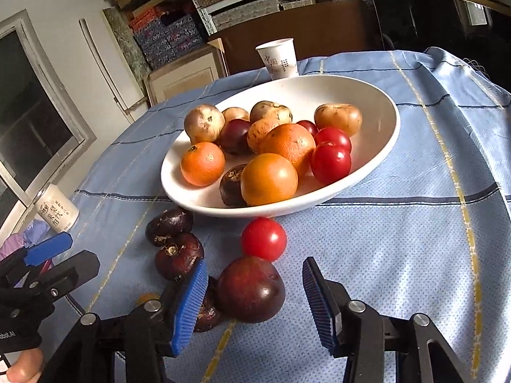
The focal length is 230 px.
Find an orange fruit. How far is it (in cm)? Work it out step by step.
Position in the image: (270, 178)
Endpoints: (240, 183), (296, 172)
Apparent size = √((296 - 240)² + (183 - 172)²) = 57 px
Real size ≈ 3.7 cm
Distance from the camera = focal length · real size / apparent size = 230 · 3.7 / 57 = 14.9 cm
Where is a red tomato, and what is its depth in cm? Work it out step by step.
Position in the image: (264, 238)
Endpoints: (242, 233), (286, 244)
Apparent size = √((286 - 242)² + (244 - 233)²) = 45 px
Real size ≈ 2.9 cm
Distance from the camera = focal length · real size / apparent size = 230 · 2.9 / 45 = 14.8 cm
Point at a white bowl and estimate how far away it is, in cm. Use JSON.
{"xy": [303, 94], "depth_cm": 29.0}
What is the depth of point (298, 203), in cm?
13.5
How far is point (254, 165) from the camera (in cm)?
14.6
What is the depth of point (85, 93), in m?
1.004
